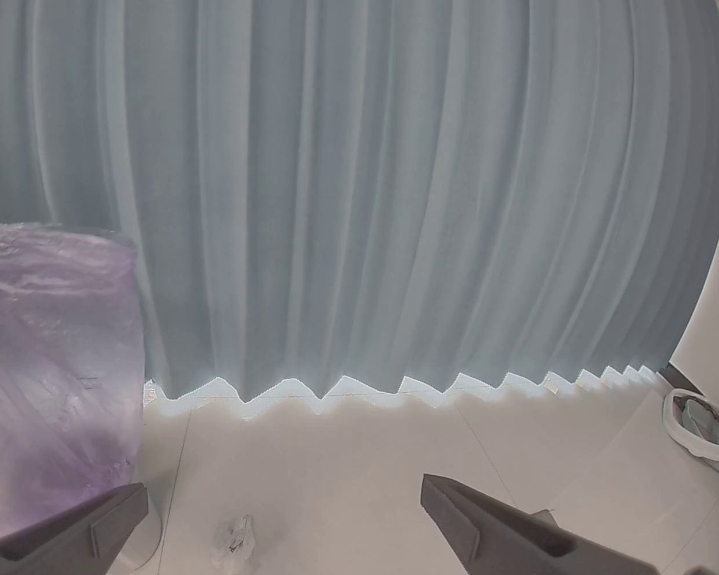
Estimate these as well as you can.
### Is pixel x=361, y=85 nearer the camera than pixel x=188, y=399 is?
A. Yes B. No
A

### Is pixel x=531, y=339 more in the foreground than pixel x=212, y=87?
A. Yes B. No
B

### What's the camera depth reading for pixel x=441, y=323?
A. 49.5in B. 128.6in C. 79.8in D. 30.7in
D

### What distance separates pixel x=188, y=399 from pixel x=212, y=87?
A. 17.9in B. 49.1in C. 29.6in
C

